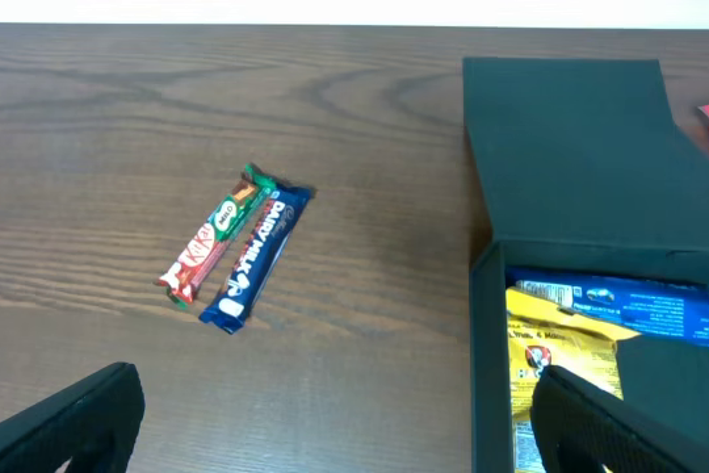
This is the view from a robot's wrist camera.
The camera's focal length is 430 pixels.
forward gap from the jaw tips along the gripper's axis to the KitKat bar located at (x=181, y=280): 24.8 cm
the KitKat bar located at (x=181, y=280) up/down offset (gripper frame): 12.7 cm down
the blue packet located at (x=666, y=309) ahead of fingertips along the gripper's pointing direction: 18.6 cm
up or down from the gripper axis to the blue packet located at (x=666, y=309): down
